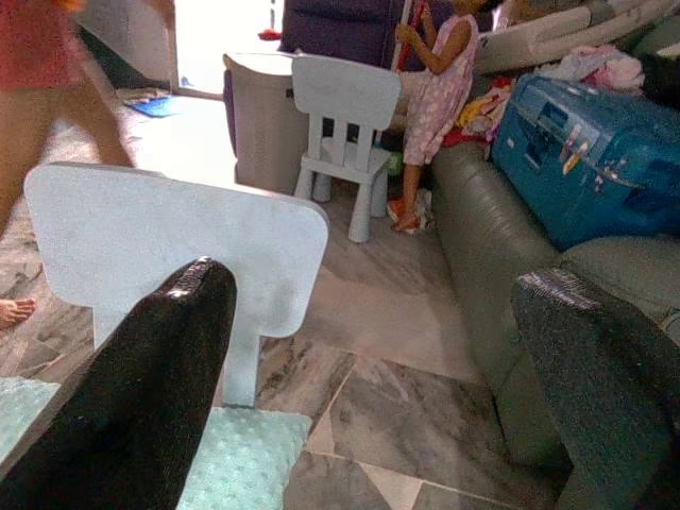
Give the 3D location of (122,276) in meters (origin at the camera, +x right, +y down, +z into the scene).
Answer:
(-0.281, 0.035, 0.549)

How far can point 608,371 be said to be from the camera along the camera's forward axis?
69mm

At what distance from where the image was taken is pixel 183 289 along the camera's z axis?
0.257 ft

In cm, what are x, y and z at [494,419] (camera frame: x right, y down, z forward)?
(37.2, 41.4, 104.7)

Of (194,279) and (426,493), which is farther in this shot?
(426,493)

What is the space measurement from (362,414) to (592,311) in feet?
3.329

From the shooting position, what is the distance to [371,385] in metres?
1.089

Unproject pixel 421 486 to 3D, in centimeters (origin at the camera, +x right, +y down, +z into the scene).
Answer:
(16.6, 49.5, 89.7)

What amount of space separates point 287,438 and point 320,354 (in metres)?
0.599

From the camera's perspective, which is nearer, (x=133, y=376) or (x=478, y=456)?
(x=133, y=376)

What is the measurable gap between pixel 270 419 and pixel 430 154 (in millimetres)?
1256

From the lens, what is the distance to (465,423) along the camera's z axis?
3.372 ft

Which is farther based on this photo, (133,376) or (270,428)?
(270,428)

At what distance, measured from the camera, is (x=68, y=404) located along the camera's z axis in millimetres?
56

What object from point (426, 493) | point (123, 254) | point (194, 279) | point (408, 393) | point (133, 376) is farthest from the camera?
point (408, 393)

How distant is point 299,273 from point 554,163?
68.3cm

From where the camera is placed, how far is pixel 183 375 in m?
0.071

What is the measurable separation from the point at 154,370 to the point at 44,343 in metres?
1.254

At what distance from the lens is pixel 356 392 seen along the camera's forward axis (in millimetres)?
1066

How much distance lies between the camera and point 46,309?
115.9cm

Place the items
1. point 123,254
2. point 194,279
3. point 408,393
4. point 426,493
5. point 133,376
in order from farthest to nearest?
point 408,393 → point 426,493 → point 123,254 → point 194,279 → point 133,376

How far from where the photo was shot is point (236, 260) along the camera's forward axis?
1.743 feet

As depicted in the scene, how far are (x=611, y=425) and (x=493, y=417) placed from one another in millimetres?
1102
